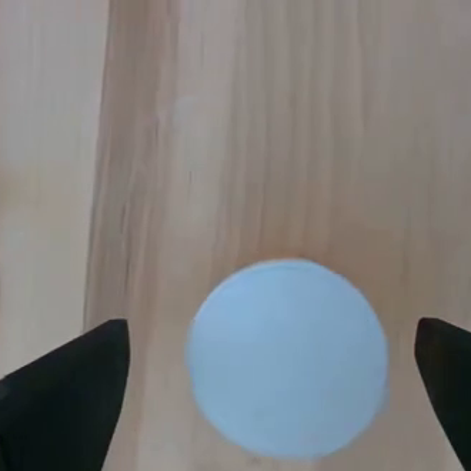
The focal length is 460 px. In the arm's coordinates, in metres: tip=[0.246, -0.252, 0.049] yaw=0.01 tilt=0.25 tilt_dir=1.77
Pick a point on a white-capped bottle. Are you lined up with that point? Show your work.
White-capped bottle: pixel (289, 356)
Where the gripper would land: (276, 341)
Offset right in the picture ≈ 0.003 m
Offset up in the picture ≈ -0.001 m
Picture right, in the arm's axes = (cos(yaw), sin(yaw)) = (cos(0.01), sin(0.01)) = (1.000, 0.010)
Picture up, in the arm's axes = (-sin(yaw), cos(yaw)) = (-0.010, 1.000)
Move = offset right × picture right + offset up × picture up = 0.003 × (1.000, 0.010) + (-0.001) × (-0.010, 1.000) = (0.003, -0.001) m
Goal = tip + move = (0.246, -0.252) + (0.003, -0.001) = (0.249, -0.253) m
Length of the move = √(0.003² + (-0.001)²) = 0.003 m
Lined up (within 0.02 m)? 0.003 < 0.02, so yes
